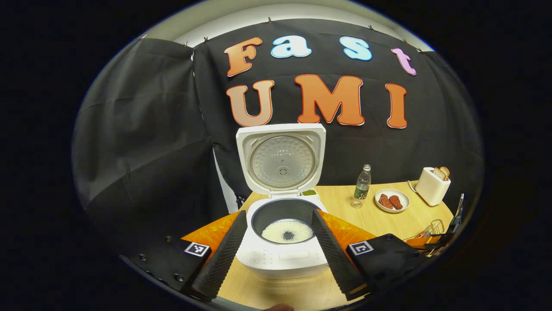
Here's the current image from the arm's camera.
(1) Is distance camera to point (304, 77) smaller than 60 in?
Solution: yes
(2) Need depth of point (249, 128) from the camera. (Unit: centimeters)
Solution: 35.8
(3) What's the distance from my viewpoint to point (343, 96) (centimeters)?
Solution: 57.9
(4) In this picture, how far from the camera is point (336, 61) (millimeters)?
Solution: 517
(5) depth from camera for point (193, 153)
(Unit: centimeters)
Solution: 79.4
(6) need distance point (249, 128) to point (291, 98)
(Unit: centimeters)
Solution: 45.1
